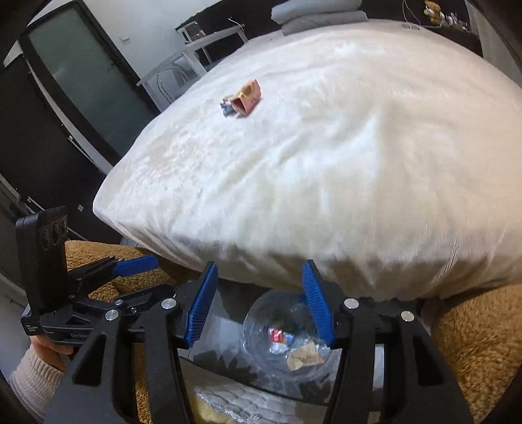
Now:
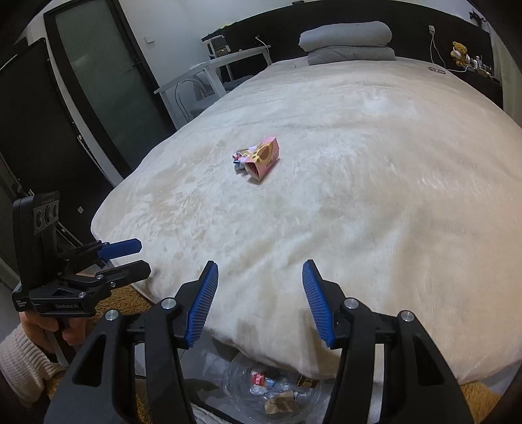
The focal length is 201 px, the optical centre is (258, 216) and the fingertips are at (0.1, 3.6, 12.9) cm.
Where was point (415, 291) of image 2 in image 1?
[404, 160]
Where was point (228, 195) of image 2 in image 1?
[219, 132]
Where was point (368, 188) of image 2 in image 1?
[340, 95]
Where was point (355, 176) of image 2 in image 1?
[328, 90]
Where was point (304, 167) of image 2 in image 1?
[284, 96]
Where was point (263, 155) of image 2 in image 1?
[246, 92]
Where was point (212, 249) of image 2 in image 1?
[210, 172]
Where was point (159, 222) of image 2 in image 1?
[158, 171]
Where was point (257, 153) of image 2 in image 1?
[241, 91]
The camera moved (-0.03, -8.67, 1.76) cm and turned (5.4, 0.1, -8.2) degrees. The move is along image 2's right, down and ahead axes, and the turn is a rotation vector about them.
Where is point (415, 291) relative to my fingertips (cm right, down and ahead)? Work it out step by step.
Same point in image 1: (404, 160)
Lens distortion: too large to triangulate
Estimated depth ≈ 13.2 cm
Right of the camera ≈ 14.5 cm
Down from the camera ≈ 6.8 cm
Offset = (right, down, depth) − fingertips = (14.5, 6.8, 13.2) − (0.1, 3.6, 12.9) = (14.4, 3.2, 0.3) cm
Between the fingers? no
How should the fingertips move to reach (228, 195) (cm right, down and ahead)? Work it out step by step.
Same point in image 1: (219, 132)
Lens distortion: too large to triangulate
Estimated depth ≈ 30.8 cm
Right of the camera = (x − centre x) × depth / focal length = (228 − 258) × 30.8 / 201 = -4.6 cm
Down from the camera = (y − centre y) × depth / focal length = (195 − 216) × 30.8 / 201 = -3.2 cm
Offset = (right, down, depth) − fingertips = (-4.6, -3.2, 30.8) − (0.1, 3.6, 12.9) = (-4.7, -6.8, 17.9) cm
Between the fingers? no
